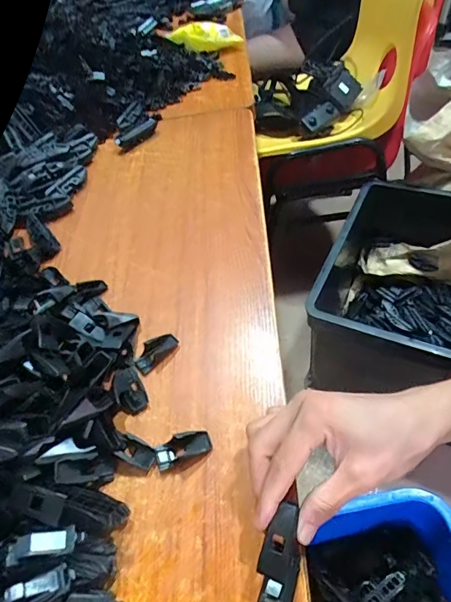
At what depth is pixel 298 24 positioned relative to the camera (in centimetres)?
124.3

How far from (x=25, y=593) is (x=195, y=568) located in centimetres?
10.0

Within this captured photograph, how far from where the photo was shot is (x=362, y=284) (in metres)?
1.022

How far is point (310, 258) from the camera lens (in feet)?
3.749

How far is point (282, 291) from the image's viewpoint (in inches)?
47.02

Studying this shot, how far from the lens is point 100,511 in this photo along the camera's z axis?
10.52 inches

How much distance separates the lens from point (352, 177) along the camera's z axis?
955 millimetres

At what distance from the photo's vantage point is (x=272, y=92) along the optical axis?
106.1 cm

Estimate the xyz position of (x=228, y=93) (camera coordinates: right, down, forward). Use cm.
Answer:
(0.4, -33.5, 67.3)

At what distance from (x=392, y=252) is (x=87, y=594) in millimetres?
924

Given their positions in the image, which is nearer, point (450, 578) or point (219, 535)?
point (219, 535)

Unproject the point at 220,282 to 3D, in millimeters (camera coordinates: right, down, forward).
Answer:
(-6, -19, 423)

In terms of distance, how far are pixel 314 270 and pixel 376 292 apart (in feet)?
0.661

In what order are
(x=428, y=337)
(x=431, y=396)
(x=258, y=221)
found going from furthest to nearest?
(x=428, y=337) > (x=258, y=221) > (x=431, y=396)

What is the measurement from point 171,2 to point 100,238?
830mm

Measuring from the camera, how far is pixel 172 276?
0.436m

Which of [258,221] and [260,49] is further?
[260,49]

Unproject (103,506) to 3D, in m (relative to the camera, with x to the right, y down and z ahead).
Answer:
(-0.080, 0.135, 0.273)

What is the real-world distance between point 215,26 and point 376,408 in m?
0.808

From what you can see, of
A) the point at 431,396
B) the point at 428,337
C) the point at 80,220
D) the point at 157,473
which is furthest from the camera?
the point at 428,337

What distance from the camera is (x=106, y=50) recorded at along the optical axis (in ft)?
2.238

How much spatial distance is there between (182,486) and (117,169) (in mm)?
444
